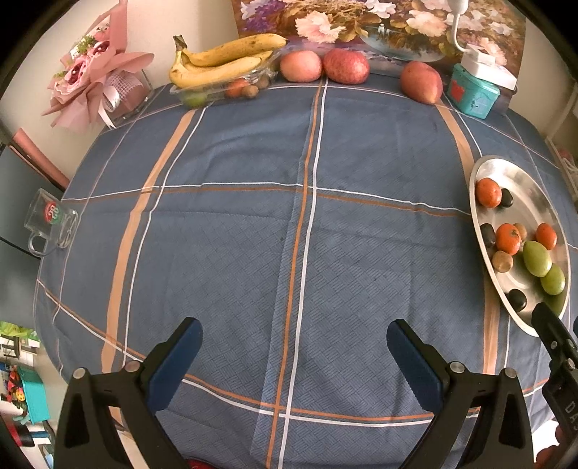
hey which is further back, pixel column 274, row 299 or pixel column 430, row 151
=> pixel column 430, row 151
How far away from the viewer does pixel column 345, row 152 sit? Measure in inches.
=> 9.4
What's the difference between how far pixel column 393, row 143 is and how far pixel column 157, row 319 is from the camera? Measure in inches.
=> 1.4
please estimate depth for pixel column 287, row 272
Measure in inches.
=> 7.9
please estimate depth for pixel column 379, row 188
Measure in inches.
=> 8.6
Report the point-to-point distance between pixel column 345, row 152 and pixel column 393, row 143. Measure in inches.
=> 2.7
